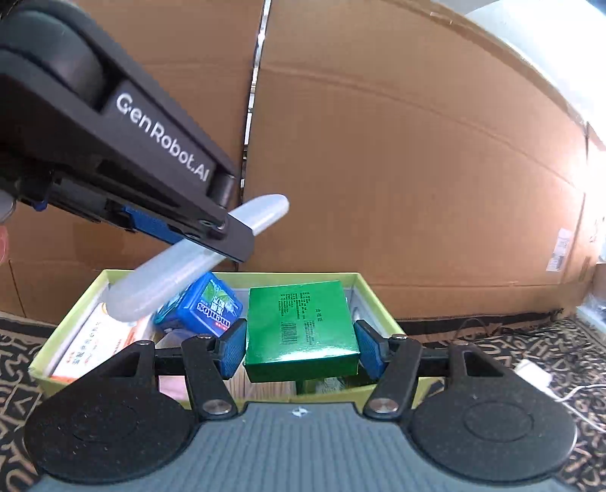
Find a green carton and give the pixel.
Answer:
[300,325]

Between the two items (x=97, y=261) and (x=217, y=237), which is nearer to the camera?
(x=217, y=237)

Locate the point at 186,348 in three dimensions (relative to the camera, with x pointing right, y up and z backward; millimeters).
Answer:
(-38, -30, -86)

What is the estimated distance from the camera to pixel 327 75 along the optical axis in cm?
25.3

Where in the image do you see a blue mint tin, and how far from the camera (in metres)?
(201, 306), 0.230 metres

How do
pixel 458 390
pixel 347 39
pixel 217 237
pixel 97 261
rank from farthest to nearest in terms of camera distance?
pixel 97 261 → pixel 347 39 → pixel 217 237 → pixel 458 390

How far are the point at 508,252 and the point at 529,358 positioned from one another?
181mm

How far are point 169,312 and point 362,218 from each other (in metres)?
0.225

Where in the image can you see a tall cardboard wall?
(397, 170)

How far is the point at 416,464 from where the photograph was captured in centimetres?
3.9

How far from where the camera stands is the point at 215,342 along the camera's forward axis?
9.7 cm

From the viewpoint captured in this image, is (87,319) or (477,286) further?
(477,286)

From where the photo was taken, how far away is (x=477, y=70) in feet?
0.886

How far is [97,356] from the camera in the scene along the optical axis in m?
0.164

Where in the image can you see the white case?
(177,265)

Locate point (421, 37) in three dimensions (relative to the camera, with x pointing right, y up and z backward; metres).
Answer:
(0.148, 0.272, -0.247)

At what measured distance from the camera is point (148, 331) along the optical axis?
21.4 centimetres

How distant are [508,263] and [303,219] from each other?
37.0 centimetres

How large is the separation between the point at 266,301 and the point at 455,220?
308mm

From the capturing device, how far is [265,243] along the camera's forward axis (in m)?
0.303

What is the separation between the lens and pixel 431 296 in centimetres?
37.7
